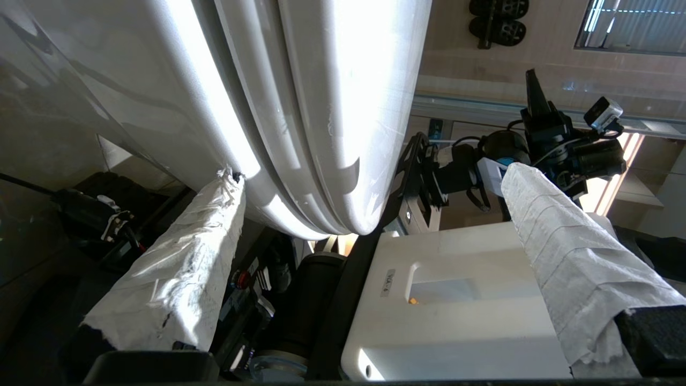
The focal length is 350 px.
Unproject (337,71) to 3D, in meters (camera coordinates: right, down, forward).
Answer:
(-0.002, -0.035, 0.097)

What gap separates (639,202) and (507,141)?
2505mm

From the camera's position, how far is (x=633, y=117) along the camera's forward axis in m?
1.048

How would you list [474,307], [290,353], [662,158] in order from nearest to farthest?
[474,307] → [290,353] → [662,158]

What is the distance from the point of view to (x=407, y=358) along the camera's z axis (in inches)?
13.13

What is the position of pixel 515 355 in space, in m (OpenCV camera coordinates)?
(0.145, 0.133, 0.293)

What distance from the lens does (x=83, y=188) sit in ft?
1.399

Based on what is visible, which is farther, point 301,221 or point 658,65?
point 658,65

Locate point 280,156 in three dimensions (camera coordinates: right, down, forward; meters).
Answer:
(-0.023, -0.015, 0.127)

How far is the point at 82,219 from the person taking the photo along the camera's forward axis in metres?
0.356

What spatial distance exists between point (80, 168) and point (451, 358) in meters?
0.512

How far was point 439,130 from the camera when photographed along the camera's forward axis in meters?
1.391

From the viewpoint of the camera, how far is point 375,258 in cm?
44.8

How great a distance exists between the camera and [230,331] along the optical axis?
57.6 centimetres

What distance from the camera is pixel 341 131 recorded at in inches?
4.58

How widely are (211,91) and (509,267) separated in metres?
0.343

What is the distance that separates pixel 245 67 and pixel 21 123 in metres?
0.455

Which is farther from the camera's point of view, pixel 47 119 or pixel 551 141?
pixel 551 141

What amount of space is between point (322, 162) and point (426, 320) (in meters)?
0.260

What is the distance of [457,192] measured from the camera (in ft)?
2.158

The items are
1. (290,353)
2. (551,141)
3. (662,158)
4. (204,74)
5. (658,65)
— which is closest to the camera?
(204,74)

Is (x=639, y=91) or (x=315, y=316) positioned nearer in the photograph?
(x=315, y=316)

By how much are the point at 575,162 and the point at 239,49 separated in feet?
2.090
